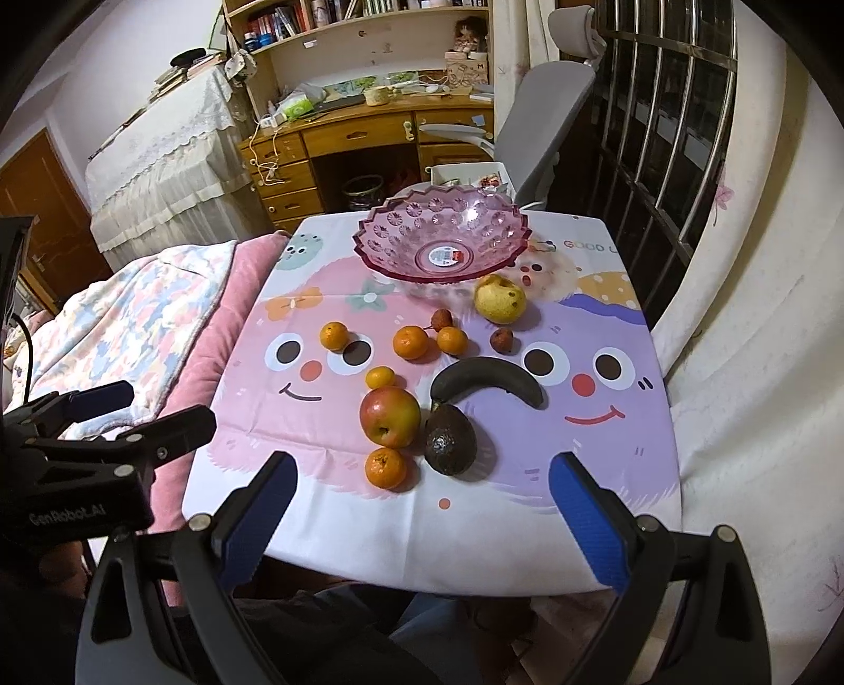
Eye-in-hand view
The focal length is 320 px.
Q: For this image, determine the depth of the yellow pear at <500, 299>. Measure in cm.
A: The yellow pear at <500, 299> is at a depth of 40 cm.
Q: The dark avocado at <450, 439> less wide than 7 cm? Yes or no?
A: yes
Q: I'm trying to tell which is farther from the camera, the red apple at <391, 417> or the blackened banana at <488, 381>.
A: Of the red apple at <391, 417> and the blackened banana at <488, 381>, the more remote from the camera is the blackened banana.
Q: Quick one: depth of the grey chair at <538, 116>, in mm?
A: The z-distance from the camera to the grey chair at <538, 116> is 583 mm.
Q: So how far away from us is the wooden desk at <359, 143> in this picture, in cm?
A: The wooden desk at <359, 143> lies at roughly 111 cm from the camera.
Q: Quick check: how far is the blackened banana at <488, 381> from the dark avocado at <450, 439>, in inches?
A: As the crow flies, the blackened banana at <488, 381> to the dark avocado at <450, 439> is 4 in.
